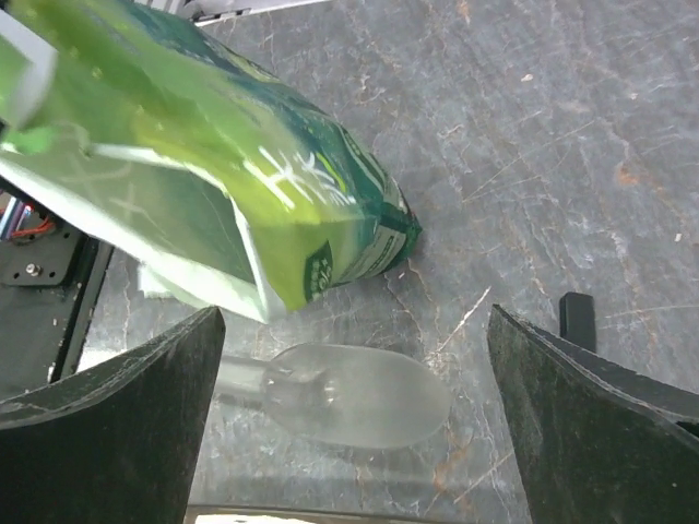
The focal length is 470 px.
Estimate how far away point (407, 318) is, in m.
0.343
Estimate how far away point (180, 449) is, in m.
0.113
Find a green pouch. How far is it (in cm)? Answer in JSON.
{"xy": [164, 144], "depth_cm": 15.4}
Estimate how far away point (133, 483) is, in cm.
9.1
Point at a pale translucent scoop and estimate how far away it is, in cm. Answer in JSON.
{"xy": [351, 395], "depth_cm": 32.8}
